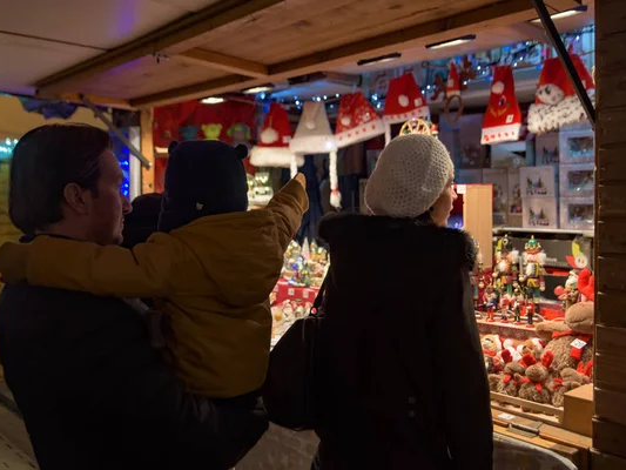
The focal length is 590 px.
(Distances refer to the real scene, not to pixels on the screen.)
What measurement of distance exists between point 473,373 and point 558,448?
1.01 meters

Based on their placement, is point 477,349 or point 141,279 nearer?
point 141,279

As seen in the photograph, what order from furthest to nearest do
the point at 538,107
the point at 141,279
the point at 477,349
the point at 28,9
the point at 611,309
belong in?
the point at 538,107 → the point at 28,9 → the point at 611,309 → the point at 477,349 → the point at 141,279

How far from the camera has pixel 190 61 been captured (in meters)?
2.92

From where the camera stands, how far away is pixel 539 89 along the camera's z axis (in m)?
3.72

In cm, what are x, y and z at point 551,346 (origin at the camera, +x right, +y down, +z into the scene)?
(109, 51, 268)

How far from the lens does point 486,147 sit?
5835 mm

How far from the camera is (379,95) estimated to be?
552 cm

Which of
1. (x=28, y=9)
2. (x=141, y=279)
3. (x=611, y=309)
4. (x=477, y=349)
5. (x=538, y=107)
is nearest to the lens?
(x=141, y=279)

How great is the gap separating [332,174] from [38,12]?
3180mm

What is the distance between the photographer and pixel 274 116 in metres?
5.64

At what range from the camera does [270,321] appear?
4.26 ft

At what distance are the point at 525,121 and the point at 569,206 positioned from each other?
884 millimetres

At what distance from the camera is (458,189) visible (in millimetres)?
3459

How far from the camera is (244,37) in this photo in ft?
8.73

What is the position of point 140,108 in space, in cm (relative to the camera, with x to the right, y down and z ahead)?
(-132, -96, 452)

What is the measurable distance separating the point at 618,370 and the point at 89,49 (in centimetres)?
281

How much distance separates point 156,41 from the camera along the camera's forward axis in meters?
2.70

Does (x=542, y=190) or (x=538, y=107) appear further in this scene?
(x=542, y=190)

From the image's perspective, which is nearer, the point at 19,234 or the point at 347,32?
the point at 347,32

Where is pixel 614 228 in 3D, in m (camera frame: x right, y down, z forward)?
(1.01, -0.02, 1.95)

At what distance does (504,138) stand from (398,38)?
5.86ft

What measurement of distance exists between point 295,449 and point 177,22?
1902 millimetres
